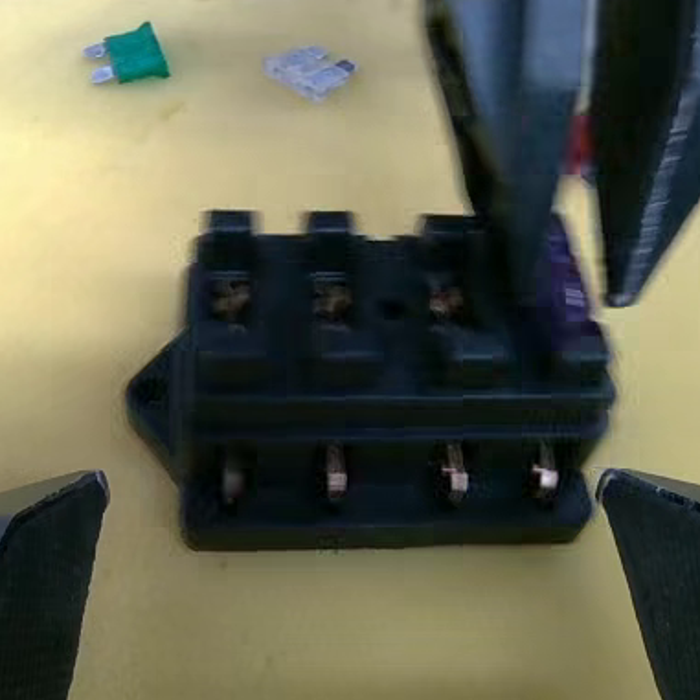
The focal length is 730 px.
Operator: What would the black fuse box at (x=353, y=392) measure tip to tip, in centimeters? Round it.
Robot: Around 8 cm long.
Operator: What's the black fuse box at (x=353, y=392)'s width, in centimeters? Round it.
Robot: Best guess: 5 cm.
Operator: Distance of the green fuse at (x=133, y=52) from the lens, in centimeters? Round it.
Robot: It's 19 cm away.
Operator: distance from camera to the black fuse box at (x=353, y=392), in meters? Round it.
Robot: Somewhere near 0.10 m.
